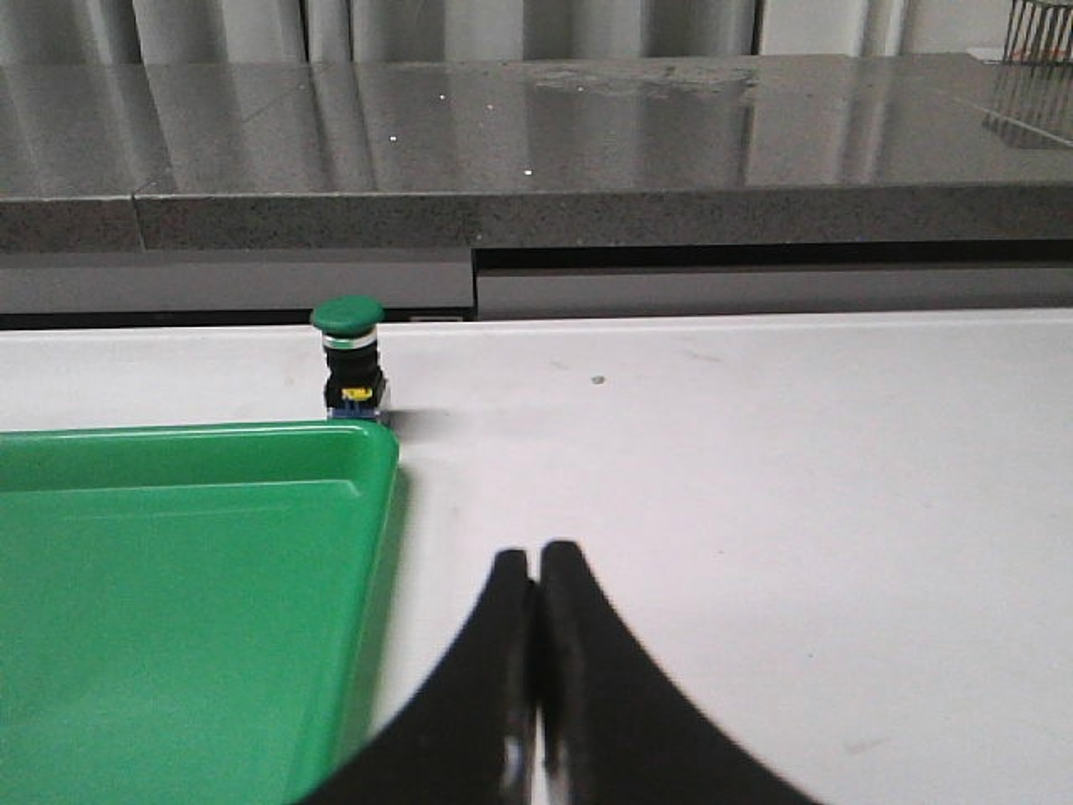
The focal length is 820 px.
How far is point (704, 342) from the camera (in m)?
0.565
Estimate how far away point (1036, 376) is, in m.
0.519
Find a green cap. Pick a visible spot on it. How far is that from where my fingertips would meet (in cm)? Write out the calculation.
Where the fingertips would meet: at (552, 609), depth: about 11.7 cm
Green cap: at (344, 317), depth: about 42.9 cm
Forward = object depth - fingertip depth = 42.9 - 11.7 = 31.2 cm
Right of the fingertips: about -10.0 cm
Down from the fingertips: about -6.6 cm
Straight-line distance = sqrt(forward^2 + right^2 + down^2) = sqrt(31.2^2 + (-10.0)^2 + (-6.6)^2) = 33.4 cm
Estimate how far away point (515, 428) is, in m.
0.474
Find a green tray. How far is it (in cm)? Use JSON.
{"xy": [188, 569], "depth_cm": 37.1}
